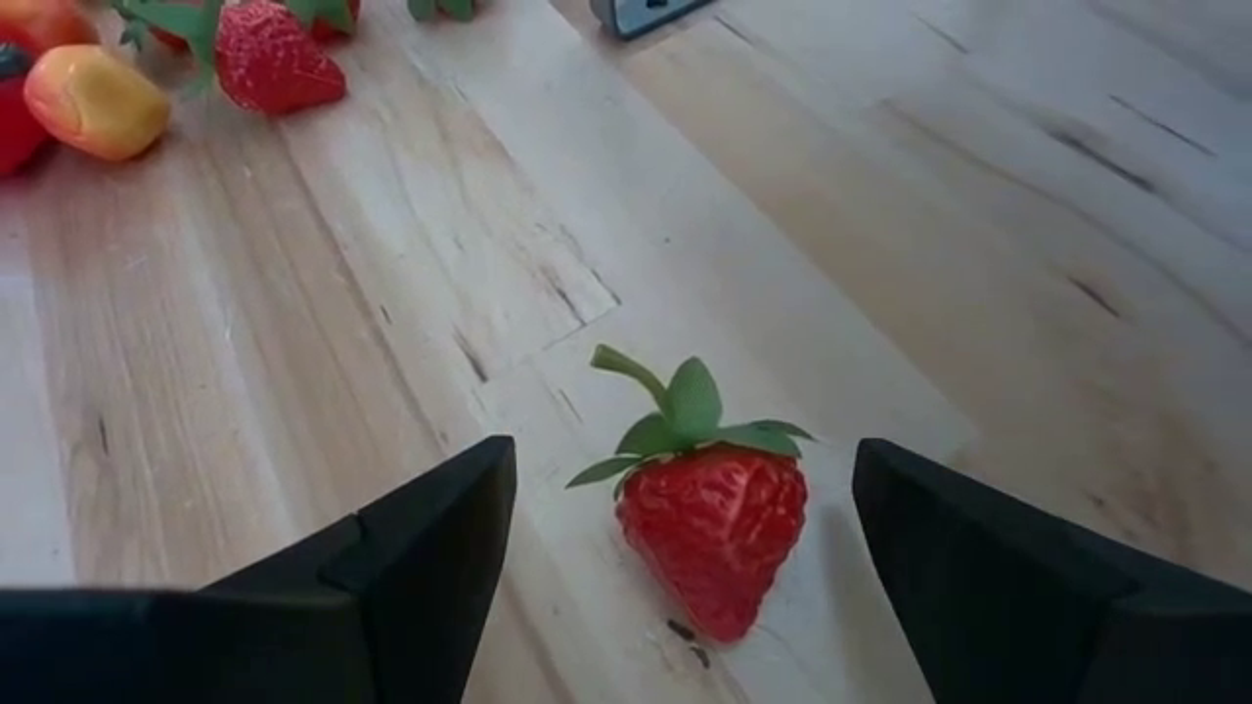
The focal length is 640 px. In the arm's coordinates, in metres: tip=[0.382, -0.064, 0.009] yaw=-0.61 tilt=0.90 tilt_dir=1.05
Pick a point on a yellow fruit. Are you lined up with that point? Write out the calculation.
Yellow fruit: pixel (92, 100)
Where the gripper would land if lowered vertically: (688, 461)
Offset right in the image ≈ -0.163 m
Offset up in the image ≈ 0.112 m
Image right, in the arm's axes = (cos(yaw), sin(yaw)) = (cos(-0.61), sin(-0.61)) = (0.820, -0.573)
Image up, in the arm's axes = (-sin(yaw), cos(yaw)) = (0.573, 0.820)
Move = offset right × image right + offset up × image up = -0.163 × (0.820, -0.573) + 0.112 × (0.573, 0.820) = (-0.069, 0.185) m
Target = tip + move = (0.382, -0.064) + (-0.069, 0.185) = (0.313, 0.121) m
Distance to move = √((-0.069)² + 0.185²) = 0.197 m
Lined up (within 0.02 m)? 0.197 ≥ 0.02, so no
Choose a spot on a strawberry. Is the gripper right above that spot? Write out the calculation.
Strawberry: pixel (280, 77)
Where the gripper would land if lowered vertically: (688, 461)
Offset right in the image ≈ -0.115 m
Offset up in the image ≈ 0.127 m
Image right, in the arm's axes = (cos(yaw), sin(yaw)) = (cos(-0.61), sin(-0.61)) = (0.820, -0.573)
Image up, in the arm's axes = (-sin(yaw), cos(yaw)) = (0.573, 0.820)
Move = offset right × image right + offset up × image up = -0.115 × (0.820, -0.573) + 0.127 × (0.573, 0.820) = (-0.022, 0.170) m
Target = tip + move = (0.382, -0.064) + (-0.022, 0.170) = (0.360, 0.106) m
Distance to move = √((-0.022)² + 0.170²) = 0.171 m
Lined up (within 0.02 m)? 0.171 ≥ 0.02, so no
